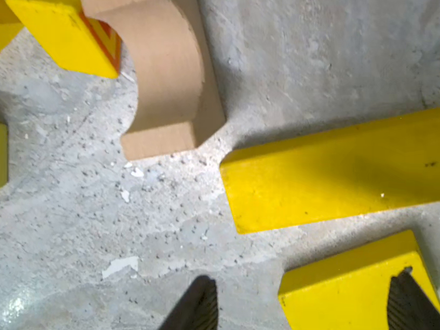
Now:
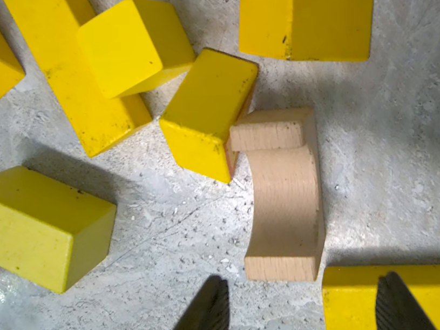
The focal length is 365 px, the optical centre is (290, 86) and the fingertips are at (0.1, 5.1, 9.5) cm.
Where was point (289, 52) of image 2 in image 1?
out of view
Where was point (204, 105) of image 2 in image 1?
out of view
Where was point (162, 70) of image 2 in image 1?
out of view
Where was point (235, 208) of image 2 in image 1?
[129, 105]
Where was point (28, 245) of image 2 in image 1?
out of view
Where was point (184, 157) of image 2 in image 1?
[57, 50]
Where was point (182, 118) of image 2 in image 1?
out of view
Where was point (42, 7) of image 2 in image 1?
out of view
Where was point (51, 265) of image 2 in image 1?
out of view
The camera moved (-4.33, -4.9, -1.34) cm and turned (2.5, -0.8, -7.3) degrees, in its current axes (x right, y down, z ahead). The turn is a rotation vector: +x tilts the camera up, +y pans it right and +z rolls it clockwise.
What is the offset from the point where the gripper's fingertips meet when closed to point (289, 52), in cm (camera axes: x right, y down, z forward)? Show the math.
Same point in image 1: out of view, so can't triangulate
Estimated depth ≈ 13.2 cm
Right of the camera = (x - centre x) · depth / focal length = (289 - 290) · 13.2 / 365 = 0.0 cm
Down from the camera = (y - centre y) · depth / focal length = (52 - 86) · 13.2 / 365 = -1.2 cm
From the fingertips = (right, down, depth) - fingertips = (0.0, -1.2, 13.2) - (0.1, 5.1, 9.5) = (-0.1, -6.3, 3.7) cm
Between the fingers? no
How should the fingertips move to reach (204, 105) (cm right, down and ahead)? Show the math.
Same point in image 1: out of view, so can't triangulate
Estimated depth ≈ 15.1 cm
Right of the camera = (x - centre x) · depth / focal length = (204 - 290) · 15.1 / 365 = -3.6 cm
Down from the camera = (y - centre y) · depth / focal length = (105 - 86) · 15.1 / 365 = 0.8 cm
From the fingertips = (right, down, depth) - fingertips = (-3.6, 0.8, 15.1) - (0.1, 5.1, 9.5) = (-3.7, -4.3, 5.6) cm
Between the fingers? no
